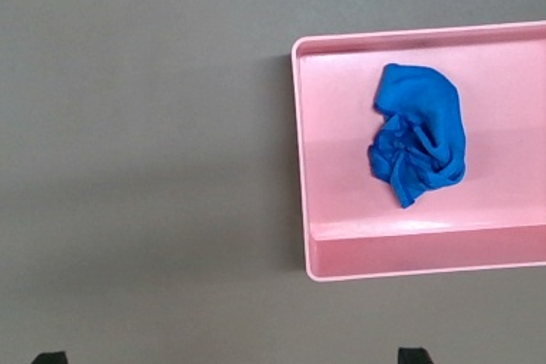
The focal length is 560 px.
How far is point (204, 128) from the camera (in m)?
0.629
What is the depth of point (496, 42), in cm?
60.8
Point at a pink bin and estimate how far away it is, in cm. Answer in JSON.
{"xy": [540, 199], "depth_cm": 63.8}
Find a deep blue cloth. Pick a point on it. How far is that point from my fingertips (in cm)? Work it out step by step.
Where the fingertips would meet: pixel (234, 360), depth ≈ 16.4 cm
Deep blue cloth: pixel (418, 147), depth ≈ 59.9 cm
Ahead = object depth − fingertip depth = 59.9 − 16.4 = 43.5 cm
Right of the fingertips ≈ 17.0 cm
Down from the fingertips ≈ -7.1 cm
Distance = √(ahead² + right² + down²) = √(43.5² + 17.0² + (-7.1)²) = 47.2 cm
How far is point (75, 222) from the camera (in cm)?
65.0
